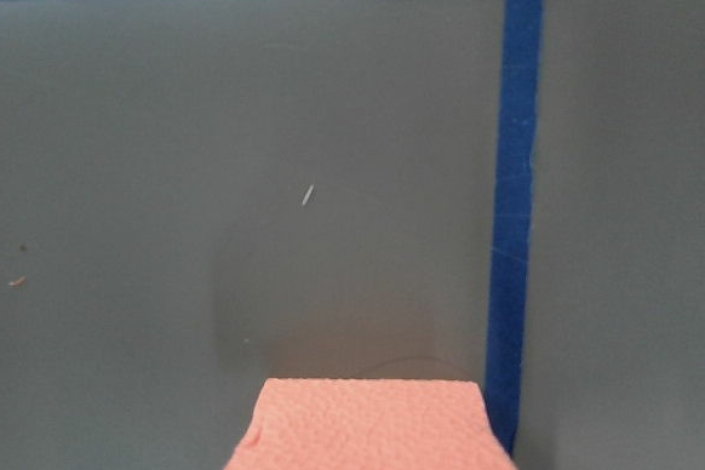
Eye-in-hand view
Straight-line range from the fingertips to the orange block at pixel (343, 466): 5.4 cm.
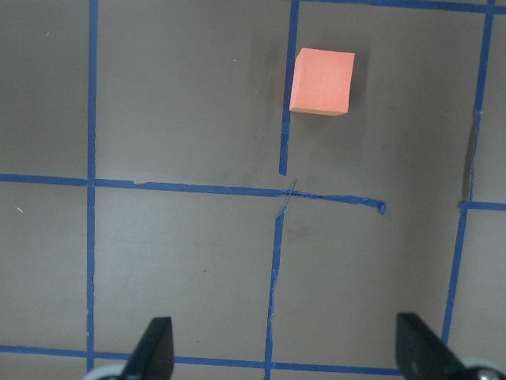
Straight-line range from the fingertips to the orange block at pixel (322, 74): 30.3 cm.
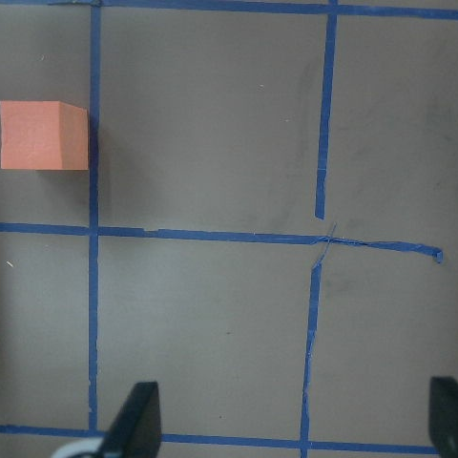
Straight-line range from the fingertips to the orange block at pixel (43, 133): 36.0 cm.
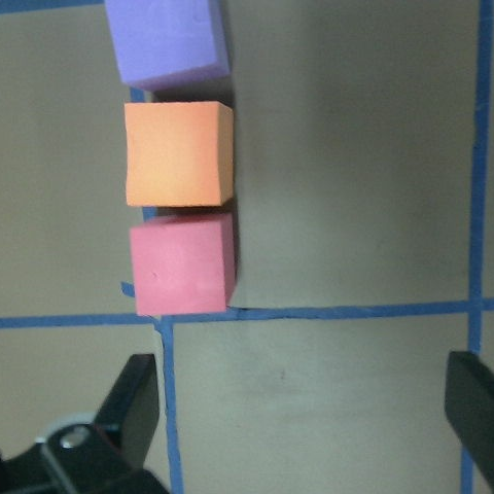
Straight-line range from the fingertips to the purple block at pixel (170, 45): 20.2 cm.
